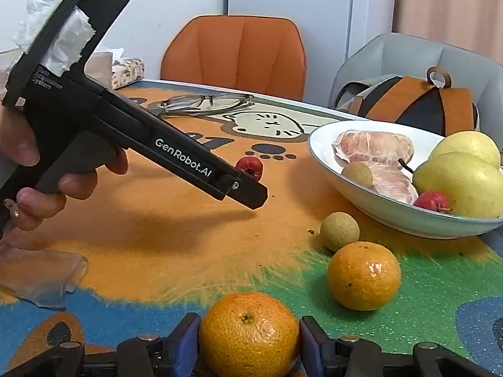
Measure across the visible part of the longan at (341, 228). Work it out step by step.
Real span ≈ 2.6 cm
Edge pixels: (320, 238), (356, 222)
Apparent span = √((356 − 320)² + (238 − 222)²) = 39 px
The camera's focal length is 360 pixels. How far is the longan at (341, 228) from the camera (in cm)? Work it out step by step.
Depth = focal length × real span ÷ apparent span = 360 × 2.6 ÷ 39 = 24.0 cm
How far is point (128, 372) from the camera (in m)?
0.077
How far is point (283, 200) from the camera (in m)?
0.290
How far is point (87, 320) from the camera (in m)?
0.176
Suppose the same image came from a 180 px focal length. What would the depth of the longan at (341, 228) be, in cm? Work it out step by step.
Depth = focal length × real span ÷ apparent span = 180 × 2.6 ÷ 39 = 12.0 cm
